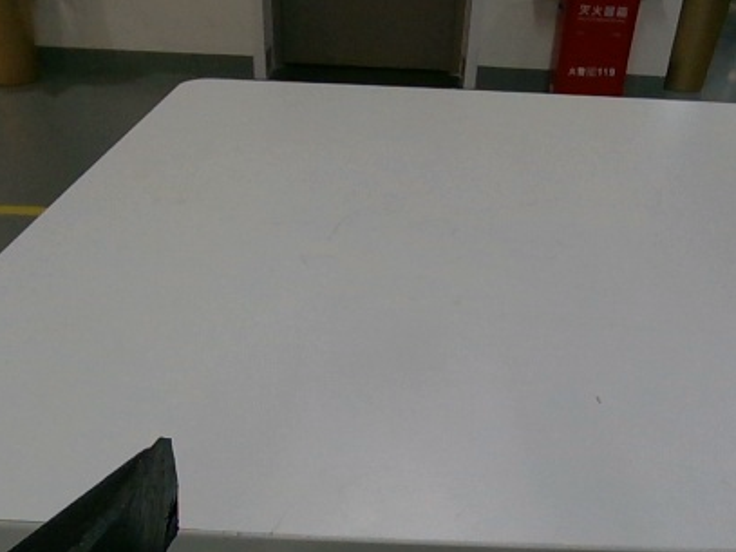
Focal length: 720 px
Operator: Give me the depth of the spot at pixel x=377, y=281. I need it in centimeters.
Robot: 42 cm
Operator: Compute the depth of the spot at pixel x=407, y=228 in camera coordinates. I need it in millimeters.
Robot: 483 mm
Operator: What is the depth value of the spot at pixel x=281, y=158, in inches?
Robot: 24 in
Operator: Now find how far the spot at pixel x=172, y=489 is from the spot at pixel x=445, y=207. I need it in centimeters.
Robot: 43 cm
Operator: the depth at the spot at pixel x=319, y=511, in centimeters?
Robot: 26 cm
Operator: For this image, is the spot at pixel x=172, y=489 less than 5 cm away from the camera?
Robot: no
